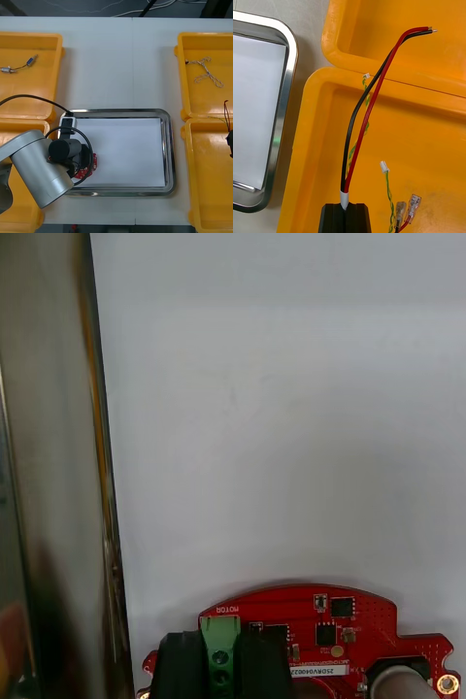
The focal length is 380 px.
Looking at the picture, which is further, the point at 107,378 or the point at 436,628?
the point at 436,628

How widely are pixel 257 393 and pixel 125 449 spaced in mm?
38

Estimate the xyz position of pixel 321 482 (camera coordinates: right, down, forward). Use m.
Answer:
(0.024, 0.005, 0.106)

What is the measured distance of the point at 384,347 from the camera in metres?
0.10

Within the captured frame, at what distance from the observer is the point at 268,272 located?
0.10 metres

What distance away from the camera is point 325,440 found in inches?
4.09

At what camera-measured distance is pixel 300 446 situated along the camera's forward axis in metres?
0.10

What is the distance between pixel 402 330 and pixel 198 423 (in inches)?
2.31

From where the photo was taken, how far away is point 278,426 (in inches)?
4.02

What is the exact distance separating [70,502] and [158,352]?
0.141 ft

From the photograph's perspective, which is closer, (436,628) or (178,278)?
(178,278)

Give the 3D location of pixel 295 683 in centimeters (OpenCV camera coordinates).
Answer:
(1.8, 6.3, 11.0)

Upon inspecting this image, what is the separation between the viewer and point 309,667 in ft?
0.36

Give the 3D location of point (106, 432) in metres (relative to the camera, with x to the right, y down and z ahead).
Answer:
(-0.033, -0.009, 0.099)

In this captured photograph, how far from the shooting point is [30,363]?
0.08 metres

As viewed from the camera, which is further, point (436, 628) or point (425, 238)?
point (436, 628)

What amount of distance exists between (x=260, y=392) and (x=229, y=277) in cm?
3.0

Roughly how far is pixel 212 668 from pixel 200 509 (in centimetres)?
4.1

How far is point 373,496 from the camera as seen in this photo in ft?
0.35

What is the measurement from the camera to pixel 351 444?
10.5cm
